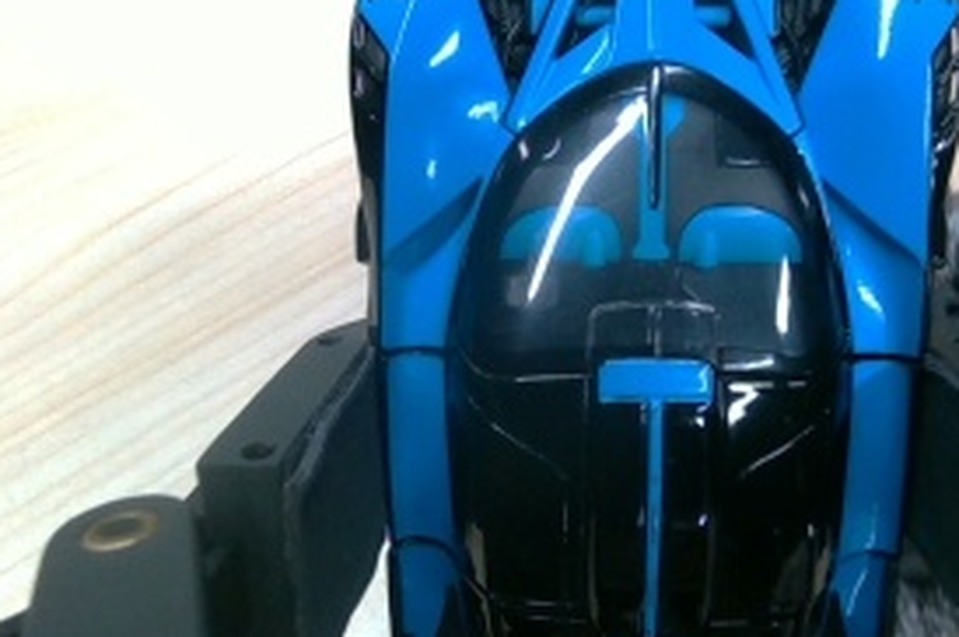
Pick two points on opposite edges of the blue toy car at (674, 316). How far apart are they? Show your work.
Physical span ≈ 5.7 cm
Edge pixels: (372, 316), (925, 316)
Span in the image = 925 − 372 = 553 px
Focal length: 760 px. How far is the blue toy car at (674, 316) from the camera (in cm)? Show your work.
Distance from the camera = focal length × physical span / span in the image = 760 × 5.7 / 553 = 7.8 cm
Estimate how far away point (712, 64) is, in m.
0.075
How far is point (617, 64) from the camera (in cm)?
7.5
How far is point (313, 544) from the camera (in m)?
0.066
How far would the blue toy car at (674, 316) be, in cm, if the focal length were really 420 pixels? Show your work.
Distance from the camera = focal length × physical span / span in the image = 420 × 5.7 / 553 = 4.3 cm
